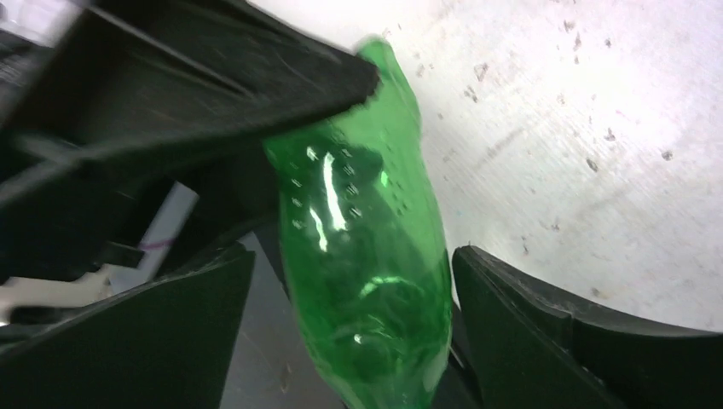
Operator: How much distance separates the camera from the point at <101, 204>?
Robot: 4.4 inches
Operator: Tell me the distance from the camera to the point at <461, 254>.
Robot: 5.4 inches
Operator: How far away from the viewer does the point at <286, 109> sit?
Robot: 4.1 inches
